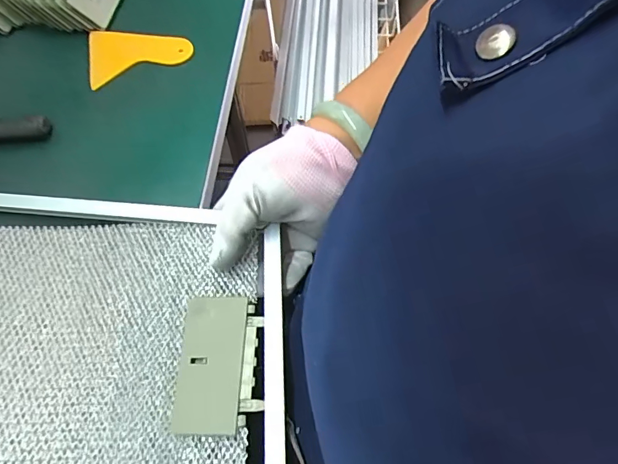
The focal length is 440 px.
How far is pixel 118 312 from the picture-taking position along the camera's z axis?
1.006 ft

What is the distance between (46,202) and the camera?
1.103 ft

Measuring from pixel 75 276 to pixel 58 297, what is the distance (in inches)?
0.71

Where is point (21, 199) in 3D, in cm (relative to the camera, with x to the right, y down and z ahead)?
(-22.0, -2.5, 33.9)

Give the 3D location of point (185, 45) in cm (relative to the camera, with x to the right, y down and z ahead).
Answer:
(-12.3, -18.6, 44.1)

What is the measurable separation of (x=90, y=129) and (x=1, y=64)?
0.387 feet

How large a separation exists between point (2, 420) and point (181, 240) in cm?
15.8

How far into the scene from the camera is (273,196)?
294 millimetres

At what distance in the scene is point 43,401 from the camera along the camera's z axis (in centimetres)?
28.4

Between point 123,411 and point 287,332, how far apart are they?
0.372ft

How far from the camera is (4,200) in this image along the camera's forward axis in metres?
0.339

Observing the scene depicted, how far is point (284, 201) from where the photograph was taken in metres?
0.297

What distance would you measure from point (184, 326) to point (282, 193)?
4.43 inches

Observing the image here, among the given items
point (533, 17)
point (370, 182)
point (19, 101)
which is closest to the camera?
point (533, 17)

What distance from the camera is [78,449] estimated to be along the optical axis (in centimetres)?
26.8

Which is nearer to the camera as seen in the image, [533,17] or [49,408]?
[533,17]

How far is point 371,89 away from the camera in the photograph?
1.029 feet

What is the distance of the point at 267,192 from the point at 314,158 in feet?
0.127

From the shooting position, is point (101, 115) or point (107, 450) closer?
point (107, 450)

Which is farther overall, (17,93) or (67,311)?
(17,93)

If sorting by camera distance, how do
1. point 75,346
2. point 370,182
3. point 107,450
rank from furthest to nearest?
point 75,346, point 107,450, point 370,182

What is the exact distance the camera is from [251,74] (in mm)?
1439

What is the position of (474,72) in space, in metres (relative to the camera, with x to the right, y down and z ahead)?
(0.061, -0.059, 0.163)
